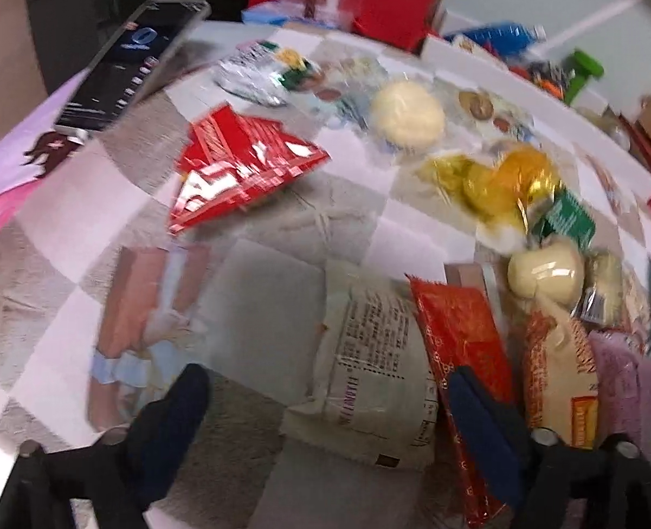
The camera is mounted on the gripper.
1. Quick sanity check: the point at (574, 433) more than 20 cm out from the camera? (yes/no)
no
2. For my depth test, please say which of the phone located at (131, 58) and the point at (266, 248) is the farther object.
the phone located at (131, 58)
3. Between the point at (466, 459) and the red triangular packet located at (240, 172), how far is it?
14.9 cm
4. please estimate depth for the beige printed packet located at (371, 367)
12.4 cm
5. For the round pale bun located at (406, 112) and the long red packet located at (463, 340), which is farther from the camera?
the round pale bun
6. Is the point at (174, 13) at a shallower depth than the red triangular packet located at (240, 172)? (yes/no)
no
7. Which one's nearer, the point at (438, 148) or the point at (366, 273)?
the point at (366, 273)
8. Compared with the point at (466, 459), is the point at (130, 71) closer to the camera? (yes/no)
no
